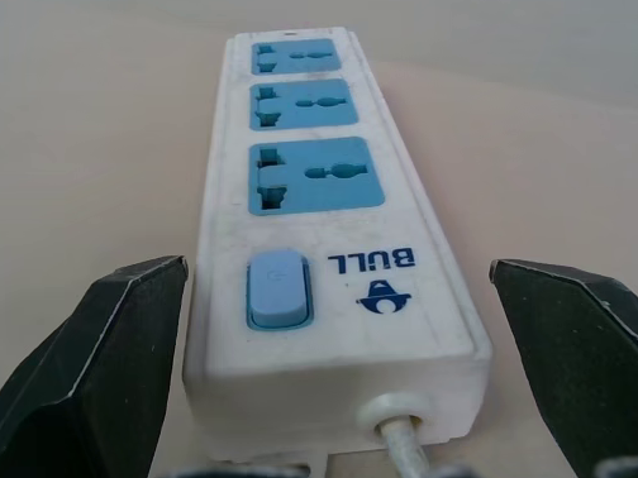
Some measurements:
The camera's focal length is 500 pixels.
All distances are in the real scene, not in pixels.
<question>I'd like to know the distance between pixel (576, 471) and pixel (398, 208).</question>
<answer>6.2cm</answer>
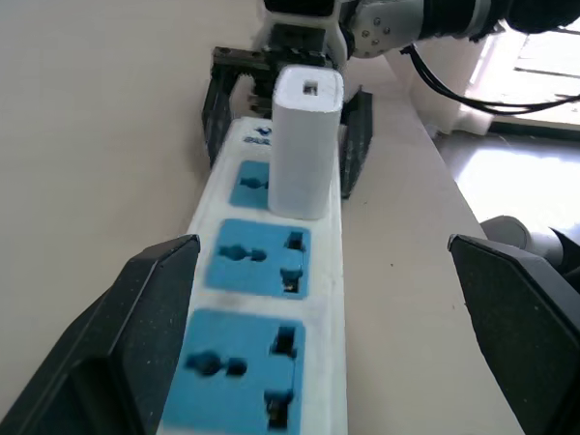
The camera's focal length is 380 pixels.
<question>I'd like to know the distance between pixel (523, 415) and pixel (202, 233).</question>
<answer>10.4cm</answer>
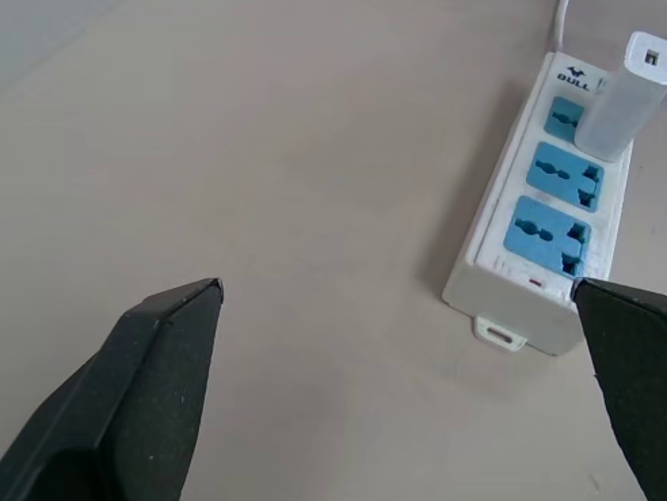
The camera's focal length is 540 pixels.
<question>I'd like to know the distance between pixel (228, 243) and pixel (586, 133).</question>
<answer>16.9cm</answer>
